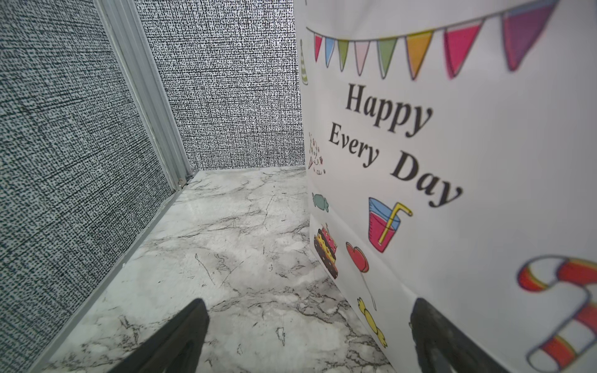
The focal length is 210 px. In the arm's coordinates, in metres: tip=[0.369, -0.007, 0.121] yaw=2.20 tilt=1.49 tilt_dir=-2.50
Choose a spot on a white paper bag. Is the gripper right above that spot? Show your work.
White paper bag: at (448, 94)
Going straight down, the gripper lands: below the picture
Error right in the picture ≈ 0.054 m
Error up in the picture ≈ 0.023 m
Picture right, in the arm's axes = (cos(yaw), sin(yaw)) = (cos(2.20), sin(2.20)) = (-0.589, 0.808)
Picture up, in the arm's axes = (-sin(yaw), cos(yaw)) = (-0.808, -0.589)
Move = error right × picture right + error up × picture up = 0.054 × (-0.589, 0.808) + 0.023 × (-0.808, -0.589) = (-0.050, 0.030) m
Target = tip + move = (0.369, -0.007) + (-0.050, 0.030) = (0.319, 0.023) m
Distance to move = √((-0.050)² + 0.030²) = 0.058 m
Lined up (within 0.02 m)? 0.058 ≥ 0.02, so no
